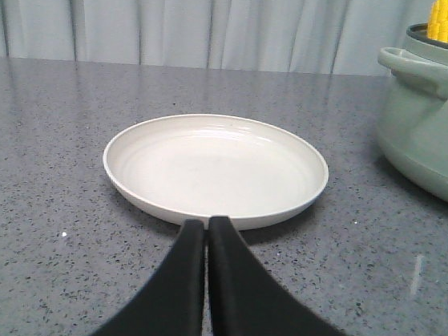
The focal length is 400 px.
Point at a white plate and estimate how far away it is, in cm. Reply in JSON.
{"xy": [201, 167], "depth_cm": 37.7}
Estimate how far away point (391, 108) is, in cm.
37.8
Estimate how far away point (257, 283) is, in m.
0.080
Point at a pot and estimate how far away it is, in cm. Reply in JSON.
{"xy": [424, 120], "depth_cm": 33.4}
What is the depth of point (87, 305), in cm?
23.2
